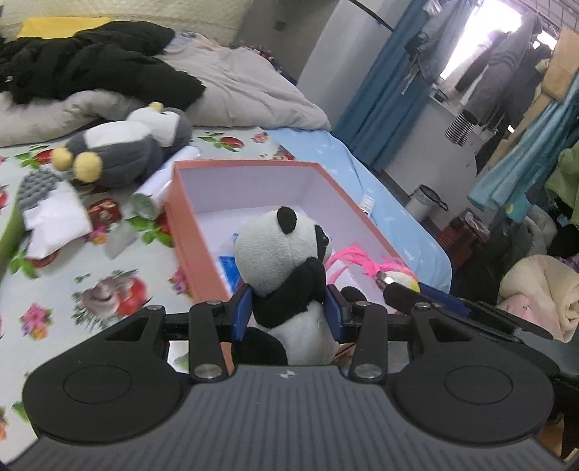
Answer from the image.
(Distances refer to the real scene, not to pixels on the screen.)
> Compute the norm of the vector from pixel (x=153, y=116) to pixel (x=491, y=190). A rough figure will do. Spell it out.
one hundred thirty-six centimetres
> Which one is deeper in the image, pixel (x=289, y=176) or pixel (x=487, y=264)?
pixel (x=487, y=264)
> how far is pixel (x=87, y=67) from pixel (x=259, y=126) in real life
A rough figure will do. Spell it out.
fifty-seven centimetres
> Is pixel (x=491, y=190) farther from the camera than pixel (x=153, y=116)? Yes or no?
yes
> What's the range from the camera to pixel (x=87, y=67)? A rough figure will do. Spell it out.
forty-four centimetres
